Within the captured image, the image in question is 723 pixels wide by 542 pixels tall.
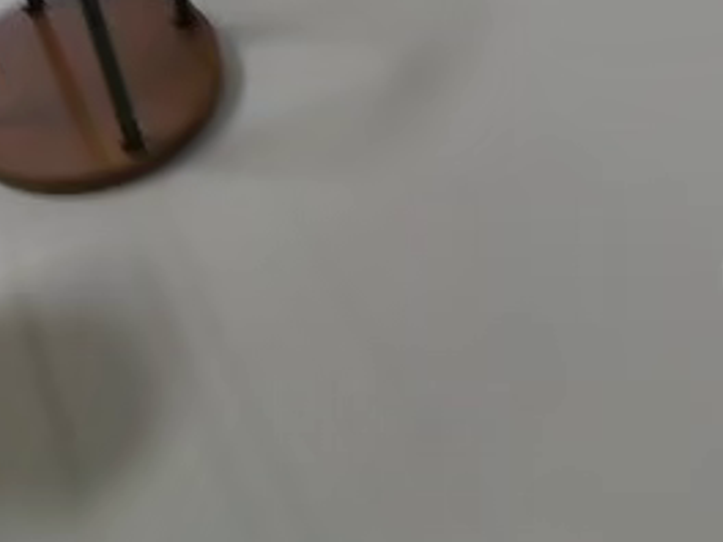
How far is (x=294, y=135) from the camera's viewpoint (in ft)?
1.18

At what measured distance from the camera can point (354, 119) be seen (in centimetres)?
36.4

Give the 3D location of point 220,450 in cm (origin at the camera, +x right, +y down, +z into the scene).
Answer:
(-3.8, 4.8, 29.5)

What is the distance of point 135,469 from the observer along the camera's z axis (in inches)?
11.53

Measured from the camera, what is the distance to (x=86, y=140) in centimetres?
35.5

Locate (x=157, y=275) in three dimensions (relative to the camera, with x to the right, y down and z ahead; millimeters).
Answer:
(-63, 1, 329)

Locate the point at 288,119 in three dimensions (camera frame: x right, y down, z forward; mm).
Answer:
(-25, -52, 365)

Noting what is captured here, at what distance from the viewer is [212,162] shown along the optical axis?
35.5 centimetres

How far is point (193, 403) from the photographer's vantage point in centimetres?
30.3

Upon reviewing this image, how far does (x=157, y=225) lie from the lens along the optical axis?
34.1cm

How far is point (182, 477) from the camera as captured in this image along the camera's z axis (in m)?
0.29

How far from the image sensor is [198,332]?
31.8 centimetres
